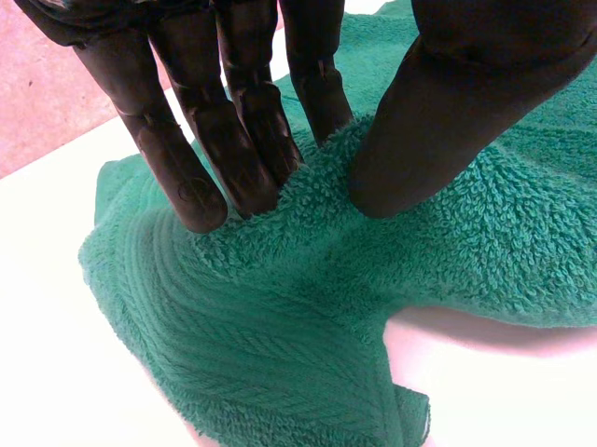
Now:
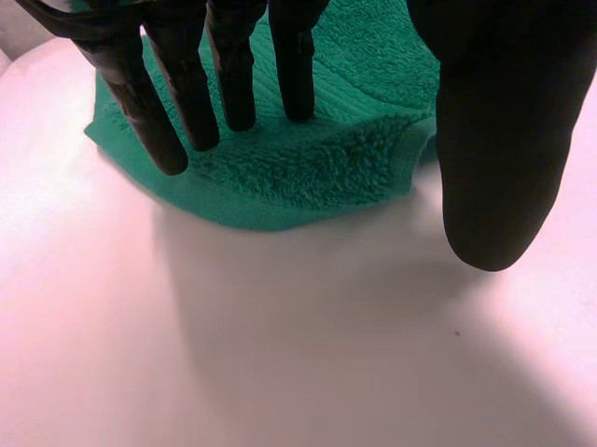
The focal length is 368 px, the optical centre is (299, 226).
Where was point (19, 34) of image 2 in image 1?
out of view
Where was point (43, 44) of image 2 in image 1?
out of view
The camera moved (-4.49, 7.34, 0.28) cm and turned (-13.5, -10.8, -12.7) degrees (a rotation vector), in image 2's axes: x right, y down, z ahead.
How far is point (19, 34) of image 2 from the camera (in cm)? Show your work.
Match in image 1: out of view, so can't triangulate
Estimated depth ~ 59.5 cm
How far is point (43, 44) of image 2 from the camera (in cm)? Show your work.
Match in image 1: out of view, so can't triangulate
Estimated depth ~ 59.5 cm
